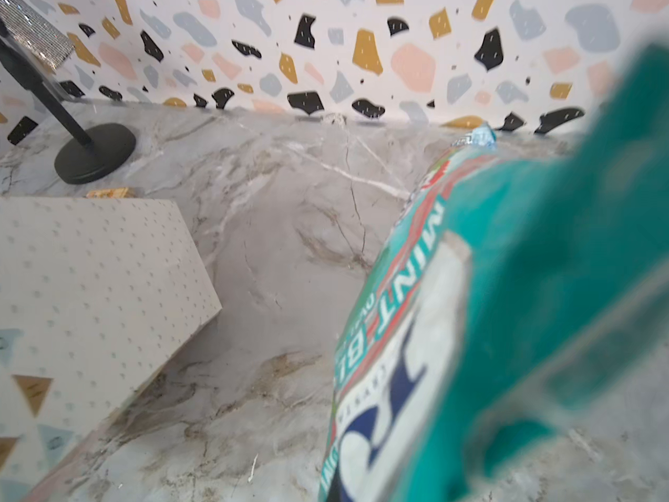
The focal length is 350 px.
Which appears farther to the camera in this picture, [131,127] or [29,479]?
[131,127]

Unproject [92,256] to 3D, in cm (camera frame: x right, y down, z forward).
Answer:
(-14.9, 0.3, 23.3)

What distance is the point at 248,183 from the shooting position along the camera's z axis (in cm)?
47.0

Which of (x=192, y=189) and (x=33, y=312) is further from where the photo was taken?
(x=192, y=189)

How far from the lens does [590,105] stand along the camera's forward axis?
38.7 cm

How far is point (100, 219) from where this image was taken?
0.252 metres

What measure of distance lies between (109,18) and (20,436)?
59.9 cm

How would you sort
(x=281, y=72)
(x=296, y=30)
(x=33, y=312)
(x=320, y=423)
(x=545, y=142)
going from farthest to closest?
(x=281, y=72) → (x=296, y=30) → (x=545, y=142) → (x=320, y=423) → (x=33, y=312)

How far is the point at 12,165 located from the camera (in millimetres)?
612

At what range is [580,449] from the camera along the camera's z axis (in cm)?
23.0

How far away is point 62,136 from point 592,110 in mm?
791

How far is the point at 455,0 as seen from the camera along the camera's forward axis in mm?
366

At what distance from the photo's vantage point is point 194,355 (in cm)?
34.5

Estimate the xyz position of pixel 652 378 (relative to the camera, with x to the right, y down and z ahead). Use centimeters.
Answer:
(23.6, 8.9, 24.0)

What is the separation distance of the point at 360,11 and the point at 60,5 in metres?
0.478

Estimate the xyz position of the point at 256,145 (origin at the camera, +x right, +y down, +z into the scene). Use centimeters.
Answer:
(-10.8, -13.8, 50.9)

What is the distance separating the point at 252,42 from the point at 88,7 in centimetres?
26.4

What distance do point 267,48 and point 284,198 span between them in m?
0.213

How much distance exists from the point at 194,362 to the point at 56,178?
411 mm

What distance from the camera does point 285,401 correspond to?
0.980 feet

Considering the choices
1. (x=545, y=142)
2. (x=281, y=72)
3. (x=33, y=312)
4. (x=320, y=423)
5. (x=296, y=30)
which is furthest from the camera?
(x=281, y=72)

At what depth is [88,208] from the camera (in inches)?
9.73

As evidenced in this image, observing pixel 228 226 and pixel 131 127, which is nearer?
pixel 228 226
